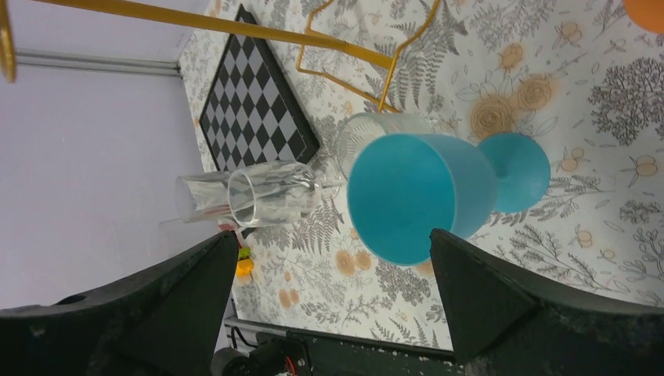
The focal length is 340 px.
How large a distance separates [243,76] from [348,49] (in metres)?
0.30

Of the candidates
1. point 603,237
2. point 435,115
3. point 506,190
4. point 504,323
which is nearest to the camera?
point 504,323

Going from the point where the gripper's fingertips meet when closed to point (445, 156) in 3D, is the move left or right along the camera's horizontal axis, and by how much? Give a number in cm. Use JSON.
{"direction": "right", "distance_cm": 6.0}

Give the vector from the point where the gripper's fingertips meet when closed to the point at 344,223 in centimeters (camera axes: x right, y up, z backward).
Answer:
(1.4, -2.8, -34.8)

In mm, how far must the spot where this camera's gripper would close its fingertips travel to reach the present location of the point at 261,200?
186

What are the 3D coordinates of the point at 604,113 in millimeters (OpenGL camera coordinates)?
(206, 60, -256)

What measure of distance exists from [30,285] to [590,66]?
3.252 feet

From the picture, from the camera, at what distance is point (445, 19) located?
13.30 inches

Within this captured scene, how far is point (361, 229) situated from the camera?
234 millimetres

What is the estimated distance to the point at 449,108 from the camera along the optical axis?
1.143ft

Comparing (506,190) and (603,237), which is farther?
(506,190)

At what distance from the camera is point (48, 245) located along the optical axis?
0.73 m

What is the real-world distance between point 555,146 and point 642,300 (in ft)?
0.43

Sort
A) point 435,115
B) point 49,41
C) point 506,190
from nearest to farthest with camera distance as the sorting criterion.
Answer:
point 506,190 → point 435,115 → point 49,41

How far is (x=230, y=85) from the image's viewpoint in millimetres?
656

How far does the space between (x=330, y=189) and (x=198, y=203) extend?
0.661 ft

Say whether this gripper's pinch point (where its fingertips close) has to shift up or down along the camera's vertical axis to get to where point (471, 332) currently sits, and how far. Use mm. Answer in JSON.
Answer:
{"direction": "down", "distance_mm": 25}

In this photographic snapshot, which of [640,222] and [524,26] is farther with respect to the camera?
[524,26]

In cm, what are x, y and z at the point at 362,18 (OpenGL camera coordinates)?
(3.4, 21.4, -41.6)

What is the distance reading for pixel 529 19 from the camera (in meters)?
0.28

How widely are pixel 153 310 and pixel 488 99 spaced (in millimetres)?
326

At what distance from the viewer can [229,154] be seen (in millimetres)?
704

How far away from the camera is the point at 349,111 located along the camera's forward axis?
45.8cm

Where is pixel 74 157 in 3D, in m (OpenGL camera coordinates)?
(-0.619, 0.081, -0.795)

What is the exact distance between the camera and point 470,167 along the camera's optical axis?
0.640ft

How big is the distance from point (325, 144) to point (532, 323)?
0.45 metres

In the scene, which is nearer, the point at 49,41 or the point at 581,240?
the point at 581,240
